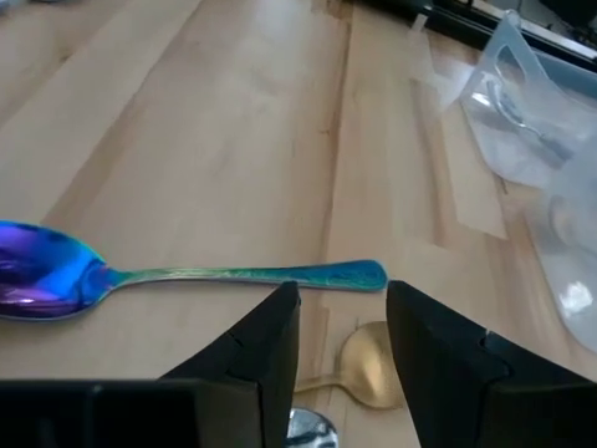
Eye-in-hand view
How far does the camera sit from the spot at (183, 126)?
10.2 in
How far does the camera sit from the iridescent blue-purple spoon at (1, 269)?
5.9 in
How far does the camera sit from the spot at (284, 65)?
13.2 in
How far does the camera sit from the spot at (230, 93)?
11.5 in
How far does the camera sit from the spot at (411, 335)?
3.4 in
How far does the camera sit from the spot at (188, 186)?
9.1 in
